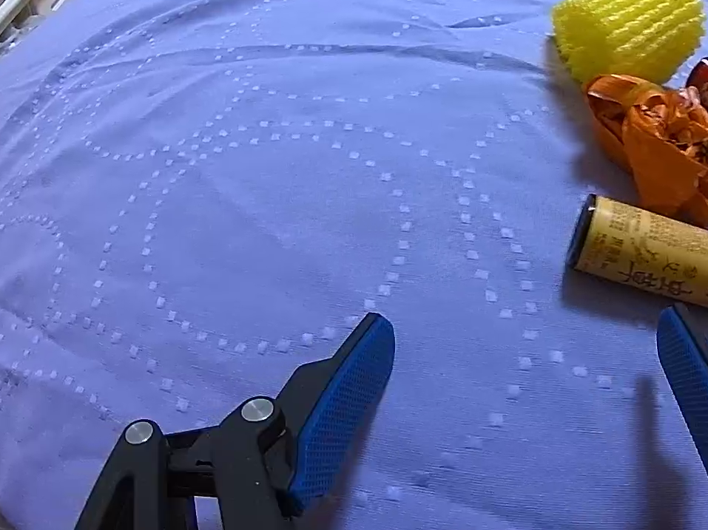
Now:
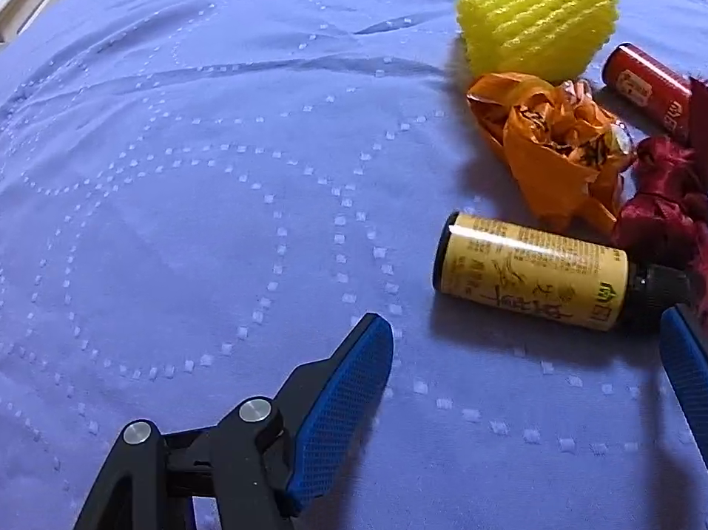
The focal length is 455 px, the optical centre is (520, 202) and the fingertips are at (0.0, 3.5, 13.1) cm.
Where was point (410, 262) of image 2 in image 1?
[538, 243]
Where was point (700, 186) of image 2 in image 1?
out of view
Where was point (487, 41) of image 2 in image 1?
[597, 44]
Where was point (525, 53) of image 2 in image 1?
[634, 59]
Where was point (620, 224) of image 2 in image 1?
out of view
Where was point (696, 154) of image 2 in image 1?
out of view
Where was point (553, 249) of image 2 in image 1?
[680, 232]
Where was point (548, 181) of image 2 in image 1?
[666, 174]
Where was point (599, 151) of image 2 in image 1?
out of view
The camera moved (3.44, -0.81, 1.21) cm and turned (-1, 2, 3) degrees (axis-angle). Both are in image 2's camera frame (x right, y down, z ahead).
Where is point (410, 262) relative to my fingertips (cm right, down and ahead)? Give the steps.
Same point in image 1: (538, 243)
Lens distortion: small
With the camera's turn undone = (538, 243) rotated by (1, -2, -3) degrees = (524, 234)
Disparity in x = 524 - 410 = 114 px
Pixels from centre = 524 - 520 = 4 px
Depth = (focal length * move right - pixels from centre * move ahead) / disparity = (455 * 3.44 - 4 * 1.21) / 114 = (1565.2 - 4.84) / 114 = 1560.36 / 114 = 13.7 cm
Right of the camera = (x - centre x) * depth / focal length = (410 - 520) * 13.7 / 455 = -3.3 cm
Down from the camera = (y - centre y) * depth / focal length = (262 - 202) * 13.7 / 455 = 1.8 cm
Offset = (right, down, depth) - fingertips = (-3.3, 1.8, 13.7) - (0.0, 3.5, 13.1) = (-3.3, -1.7, 0.6) cm
Is that point where the fingertips would close? maybe
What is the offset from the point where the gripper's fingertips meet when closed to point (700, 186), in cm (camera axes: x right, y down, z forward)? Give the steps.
Same point in image 1: out of view, so can't triangulate
Depth ≈ 15.0 cm
Right of the camera ≈ 6.3 cm
Down from the camera ≈ -0.6 cm
Offset = (right, down, depth) - fingertips = (6.3, -0.6, 15.0) - (0.0, 3.5, 13.1) = (6.3, -4.1, 1.9) cm
Is that point where the fingertips would close? no
